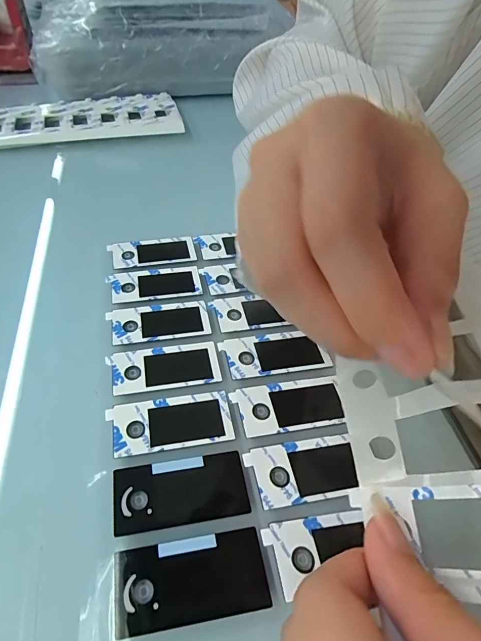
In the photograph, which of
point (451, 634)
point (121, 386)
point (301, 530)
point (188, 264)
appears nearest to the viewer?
point (451, 634)

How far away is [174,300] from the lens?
0.242m

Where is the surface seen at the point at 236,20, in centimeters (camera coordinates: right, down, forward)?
(-0.7, -32.4, 39.4)

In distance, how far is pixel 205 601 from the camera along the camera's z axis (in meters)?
0.149

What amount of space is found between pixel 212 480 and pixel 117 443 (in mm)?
49

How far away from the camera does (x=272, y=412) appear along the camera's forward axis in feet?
0.664

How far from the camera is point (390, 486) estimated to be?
15.3 cm

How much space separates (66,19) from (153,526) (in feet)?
1.536

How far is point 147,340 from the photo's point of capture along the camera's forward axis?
220mm

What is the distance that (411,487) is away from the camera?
0.150m

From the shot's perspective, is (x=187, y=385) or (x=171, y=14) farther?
(x=171, y=14)

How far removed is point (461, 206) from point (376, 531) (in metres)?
0.113

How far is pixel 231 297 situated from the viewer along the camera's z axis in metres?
0.248

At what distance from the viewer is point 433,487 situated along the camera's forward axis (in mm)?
146

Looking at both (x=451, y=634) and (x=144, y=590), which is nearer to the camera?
(x=451, y=634)

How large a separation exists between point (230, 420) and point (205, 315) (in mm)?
70

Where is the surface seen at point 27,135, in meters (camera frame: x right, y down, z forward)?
(-0.213, -0.184, 0.346)

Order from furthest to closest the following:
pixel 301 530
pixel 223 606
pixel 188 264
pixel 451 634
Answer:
pixel 188 264, pixel 301 530, pixel 223 606, pixel 451 634

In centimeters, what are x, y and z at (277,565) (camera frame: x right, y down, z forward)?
(1.4, 9.9, 16.0)

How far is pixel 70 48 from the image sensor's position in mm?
361

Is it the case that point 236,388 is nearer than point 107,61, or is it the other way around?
point 236,388

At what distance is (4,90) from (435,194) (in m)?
0.528

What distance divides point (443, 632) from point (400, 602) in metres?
0.012
